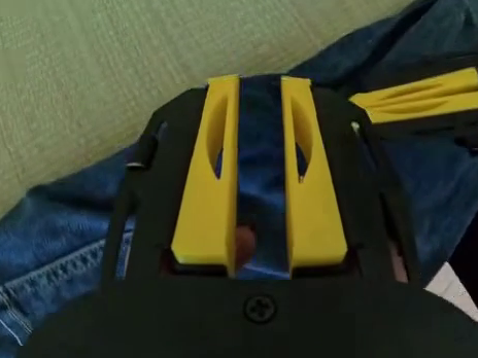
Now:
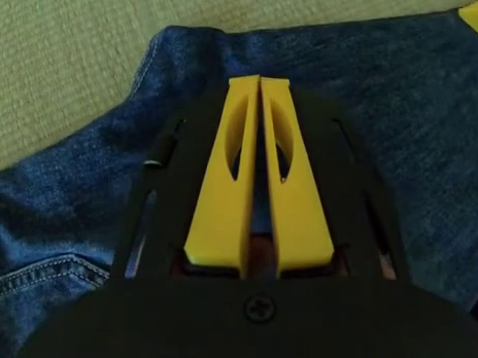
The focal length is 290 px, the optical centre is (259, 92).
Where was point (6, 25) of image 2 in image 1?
[35, 39]
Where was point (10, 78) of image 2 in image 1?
[46, 84]
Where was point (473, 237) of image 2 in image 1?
[446, 182]
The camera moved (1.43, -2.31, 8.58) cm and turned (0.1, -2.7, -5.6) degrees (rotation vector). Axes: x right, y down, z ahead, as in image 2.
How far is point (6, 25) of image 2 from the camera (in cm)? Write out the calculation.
Match in image 1: (35, 39)
Lens distortion: too large to triangulate
Depth by eye: about 27.1 cm
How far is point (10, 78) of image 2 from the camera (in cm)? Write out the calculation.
Match in image 1: (46, 84)
Lens distortion: too large to triangulate
Depth by eye: about 26.2 cm
